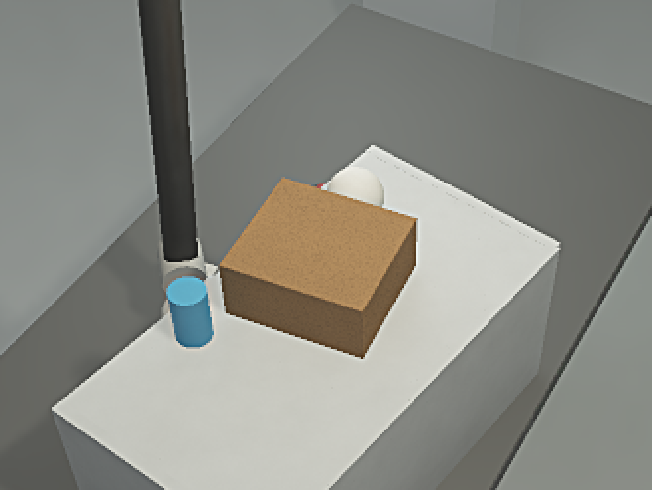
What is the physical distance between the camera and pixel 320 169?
179.8cm

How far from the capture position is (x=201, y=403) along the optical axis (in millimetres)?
1199

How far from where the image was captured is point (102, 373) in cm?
123.1

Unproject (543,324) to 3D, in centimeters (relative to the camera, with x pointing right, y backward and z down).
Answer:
(26.9, -143.0, 9.7)

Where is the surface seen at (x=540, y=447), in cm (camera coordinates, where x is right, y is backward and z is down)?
(42.8, -230.2, 40.3)

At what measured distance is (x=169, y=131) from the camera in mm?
1326

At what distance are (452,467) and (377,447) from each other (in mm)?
257

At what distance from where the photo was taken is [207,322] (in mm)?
1236

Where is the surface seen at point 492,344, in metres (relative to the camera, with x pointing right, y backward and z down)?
(0.187, -1.310, 0.111)

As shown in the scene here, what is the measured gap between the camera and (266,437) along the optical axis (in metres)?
1.167

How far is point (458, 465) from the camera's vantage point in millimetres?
1408

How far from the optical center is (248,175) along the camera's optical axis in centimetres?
179.1

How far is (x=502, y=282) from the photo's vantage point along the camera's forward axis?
130.8cm

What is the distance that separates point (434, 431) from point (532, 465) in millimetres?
1048
